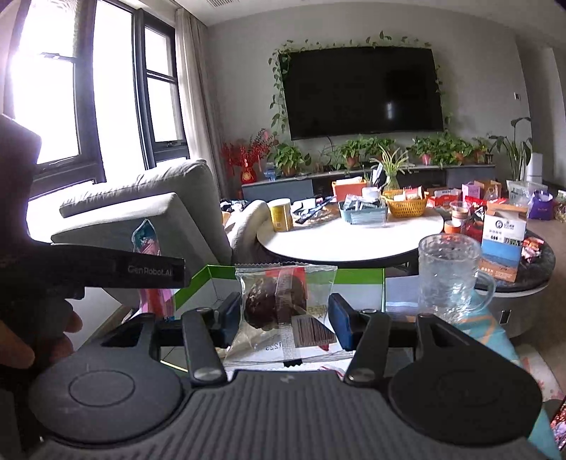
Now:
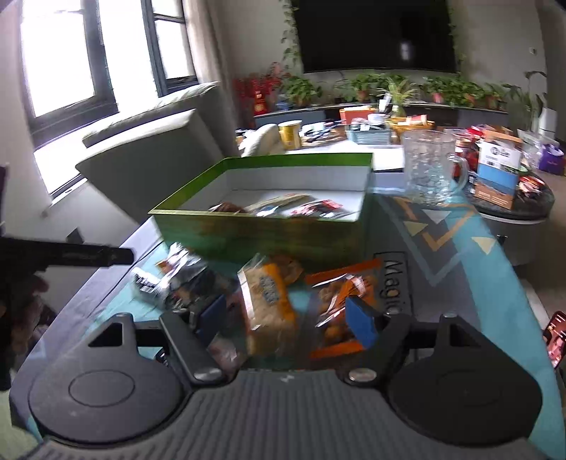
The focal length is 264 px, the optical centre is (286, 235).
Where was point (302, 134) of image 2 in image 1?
[292, 213]
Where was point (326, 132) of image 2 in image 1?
[317, 210]
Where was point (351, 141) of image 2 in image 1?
[344, 220]
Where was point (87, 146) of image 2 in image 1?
[64, 216]
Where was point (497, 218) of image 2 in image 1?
[501, 294]
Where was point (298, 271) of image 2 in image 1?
hidden
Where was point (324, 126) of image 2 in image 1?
[314, 203]
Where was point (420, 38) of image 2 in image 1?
[407, 98]
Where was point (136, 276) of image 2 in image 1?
hidden
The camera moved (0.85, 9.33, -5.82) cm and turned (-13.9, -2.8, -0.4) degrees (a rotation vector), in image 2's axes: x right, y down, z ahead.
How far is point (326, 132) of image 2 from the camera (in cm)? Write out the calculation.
Same point in image 1: (317, 210)
Lens distortion: too large to triangulate
Estimated depth ≈ 109.9 cm
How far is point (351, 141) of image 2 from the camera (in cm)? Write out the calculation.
Same point in image 1: (344, 220)
Lens distortion: too large to triangulate
Estimated depth ≈ 100.8 cm
